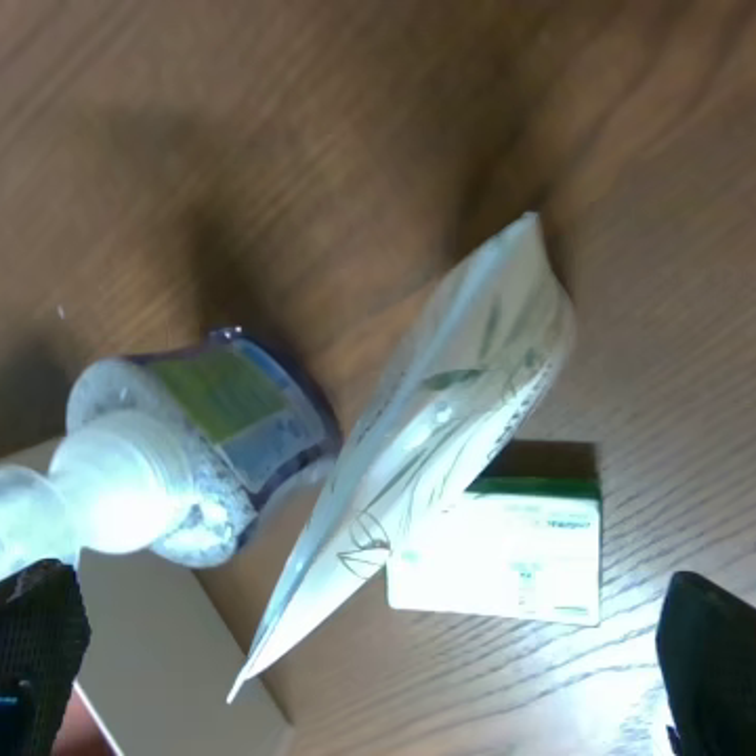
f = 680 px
<question>How far am I from the bottle located at (202, 427), measured at the fingertips, in inches? Reply in plain English.</question>
<answer>I estimate 5.6 inches.</answer>
